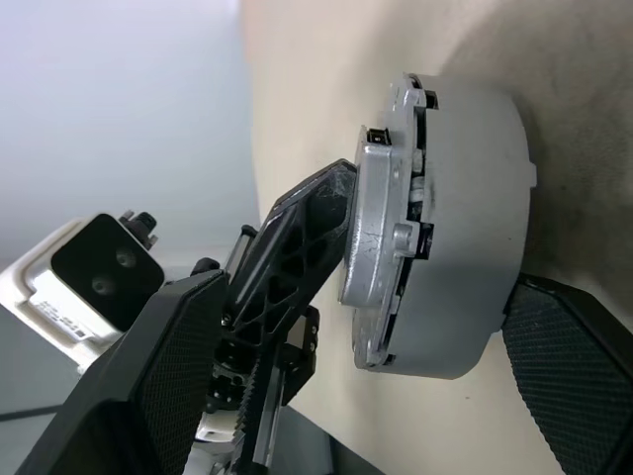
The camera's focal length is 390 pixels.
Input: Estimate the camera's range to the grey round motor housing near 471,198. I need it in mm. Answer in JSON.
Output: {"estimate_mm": 81}
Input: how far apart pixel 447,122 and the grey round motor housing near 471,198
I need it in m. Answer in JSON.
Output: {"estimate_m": 0.018}
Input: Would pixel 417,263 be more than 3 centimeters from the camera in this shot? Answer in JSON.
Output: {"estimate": true}
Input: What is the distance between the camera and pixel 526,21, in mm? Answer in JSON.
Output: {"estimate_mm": 102}
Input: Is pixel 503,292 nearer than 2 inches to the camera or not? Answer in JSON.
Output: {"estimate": false}
